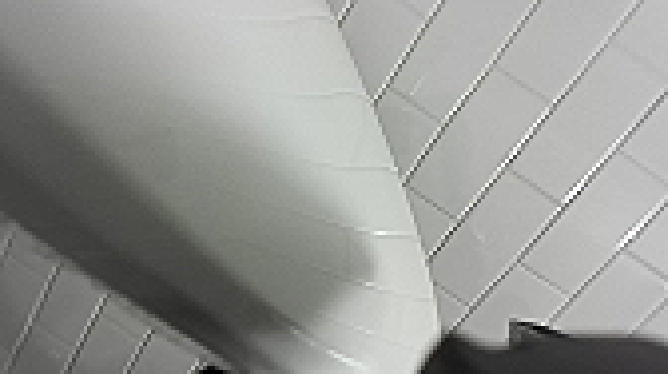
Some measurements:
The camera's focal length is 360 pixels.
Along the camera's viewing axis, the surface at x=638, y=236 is 35 centimeters out.
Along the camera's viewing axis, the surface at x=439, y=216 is 37 centimeters out.
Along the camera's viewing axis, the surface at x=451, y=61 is 34 centimeters out.
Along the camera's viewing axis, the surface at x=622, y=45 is 32 centimeters out.
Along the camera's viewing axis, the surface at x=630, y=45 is 32 centimeters out.
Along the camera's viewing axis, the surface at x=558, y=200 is 35 centimeters out.
